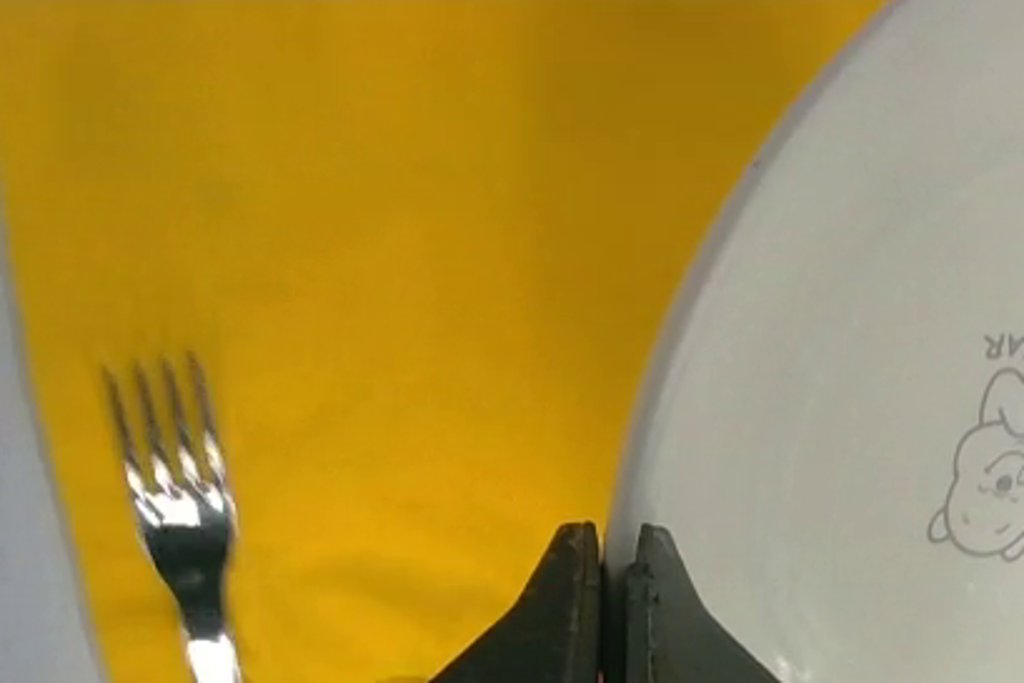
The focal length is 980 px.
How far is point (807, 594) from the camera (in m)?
0.177
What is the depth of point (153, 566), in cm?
26.3
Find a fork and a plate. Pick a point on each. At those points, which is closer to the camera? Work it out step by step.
Fork: pixel (181, 504), depth ≈ 26.2 cm
Plate: pixel (1015, 421), depth ≈ 18.8 cm
Depths: 18.8 < 26.2
Closer to the camera: plate
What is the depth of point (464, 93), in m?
0.264
